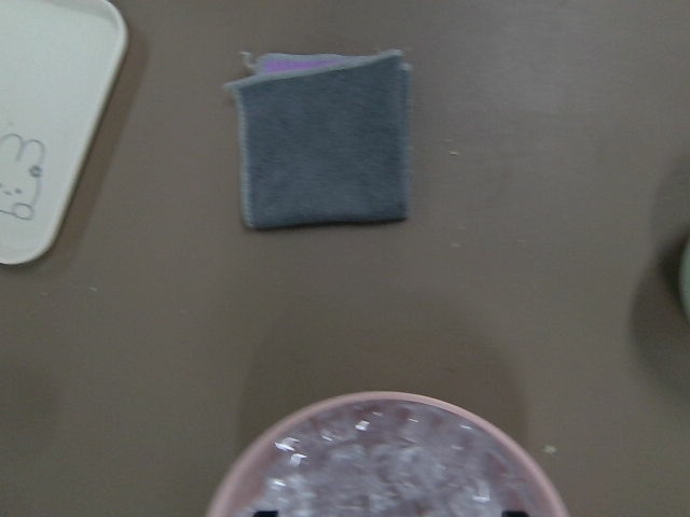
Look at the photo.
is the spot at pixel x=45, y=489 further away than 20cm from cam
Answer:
Yes
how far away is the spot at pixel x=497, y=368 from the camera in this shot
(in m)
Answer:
0.355m
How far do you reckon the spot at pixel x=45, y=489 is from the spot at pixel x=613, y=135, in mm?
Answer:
500mm
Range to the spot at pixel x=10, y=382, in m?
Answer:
0.389m
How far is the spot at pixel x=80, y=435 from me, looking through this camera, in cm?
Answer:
38.0cm
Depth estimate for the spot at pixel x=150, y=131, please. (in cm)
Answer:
39.2cm
